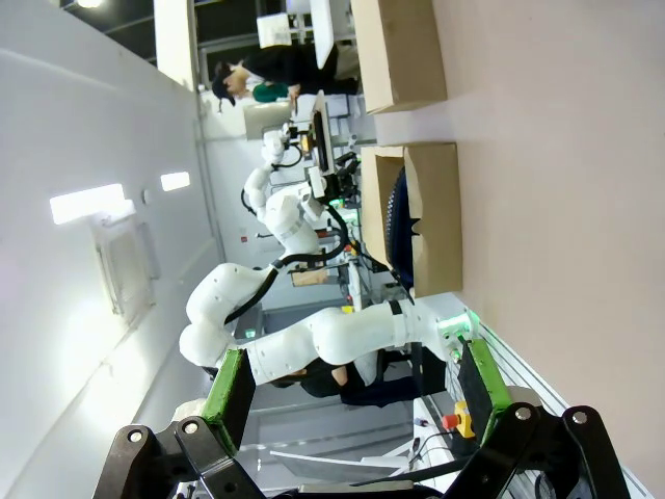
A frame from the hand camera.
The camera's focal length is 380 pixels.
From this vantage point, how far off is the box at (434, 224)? 56.0 centimeters.
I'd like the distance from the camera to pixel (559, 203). 32.0 centimeters.
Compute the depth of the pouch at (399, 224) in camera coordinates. 58.6 centimeters.
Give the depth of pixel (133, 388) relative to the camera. 248.4 centimeters.
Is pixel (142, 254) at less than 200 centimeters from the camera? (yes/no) No.
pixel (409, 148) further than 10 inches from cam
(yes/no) Yes.
